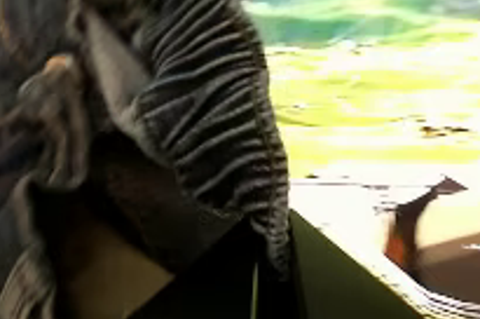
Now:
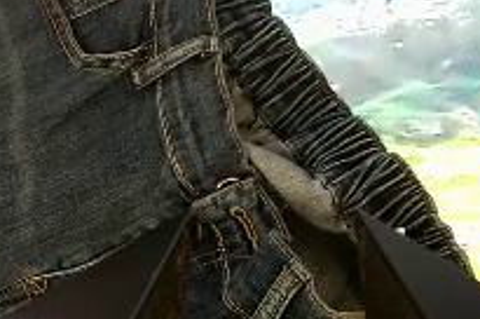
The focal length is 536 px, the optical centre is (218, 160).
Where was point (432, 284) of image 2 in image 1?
on the gripper
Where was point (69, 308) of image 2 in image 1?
on the gripper
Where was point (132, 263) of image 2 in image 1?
on the gripper
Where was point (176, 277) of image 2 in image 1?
on the gripper
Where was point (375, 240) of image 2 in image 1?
on the gripper
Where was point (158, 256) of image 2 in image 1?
on the gripper
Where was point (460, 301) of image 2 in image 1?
on the gripper
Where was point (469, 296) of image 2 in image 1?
on the gripper
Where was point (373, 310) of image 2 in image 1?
on the gripper
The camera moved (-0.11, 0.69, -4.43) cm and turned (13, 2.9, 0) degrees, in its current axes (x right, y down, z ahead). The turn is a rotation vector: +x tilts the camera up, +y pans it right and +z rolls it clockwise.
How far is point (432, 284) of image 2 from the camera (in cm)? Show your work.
Same point in image 1: it moves with the camera, so can't triangulate
Depth ~ 11.4 cm
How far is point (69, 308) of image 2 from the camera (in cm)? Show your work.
Same point in image 1: it moves with the camera, so can't triangulate
Depth ~ 10.3 cm
